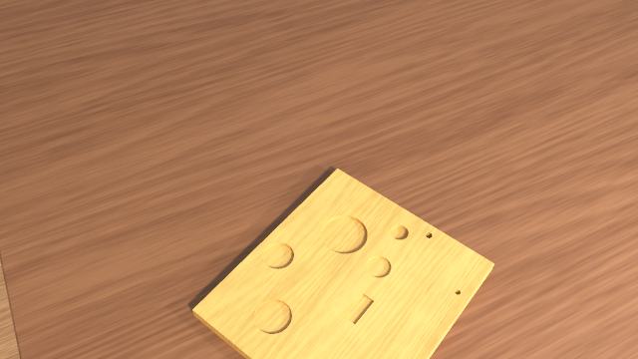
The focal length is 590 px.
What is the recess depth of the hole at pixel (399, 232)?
0.6 cm

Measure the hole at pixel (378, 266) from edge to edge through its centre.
2.4 cm

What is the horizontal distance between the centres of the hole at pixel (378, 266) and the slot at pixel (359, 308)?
4.8 cm

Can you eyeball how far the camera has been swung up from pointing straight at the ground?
39°

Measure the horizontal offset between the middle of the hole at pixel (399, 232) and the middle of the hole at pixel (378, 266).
4.5 cm

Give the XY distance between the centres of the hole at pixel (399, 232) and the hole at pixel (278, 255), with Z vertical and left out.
12.2 cm

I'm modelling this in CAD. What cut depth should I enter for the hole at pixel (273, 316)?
0.4 cm

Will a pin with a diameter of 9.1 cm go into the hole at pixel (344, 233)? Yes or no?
no

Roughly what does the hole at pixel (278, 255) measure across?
3.0 cm

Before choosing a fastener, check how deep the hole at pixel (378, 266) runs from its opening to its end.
0.4 cm

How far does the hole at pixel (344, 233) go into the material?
0.5 cm

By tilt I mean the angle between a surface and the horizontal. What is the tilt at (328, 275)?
0°

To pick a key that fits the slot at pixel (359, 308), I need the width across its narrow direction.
1.2 cm

